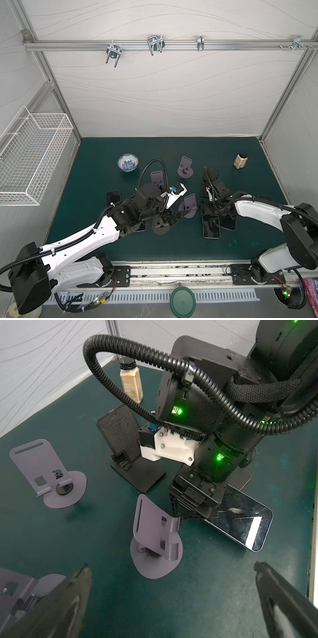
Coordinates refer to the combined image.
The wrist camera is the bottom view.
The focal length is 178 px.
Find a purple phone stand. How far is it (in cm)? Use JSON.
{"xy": [155, 537], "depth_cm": 22.6}
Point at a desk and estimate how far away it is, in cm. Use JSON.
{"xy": [3, 526], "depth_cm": 32.7}
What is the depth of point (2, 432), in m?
0.481
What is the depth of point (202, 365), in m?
0.139
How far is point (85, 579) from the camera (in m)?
0.088
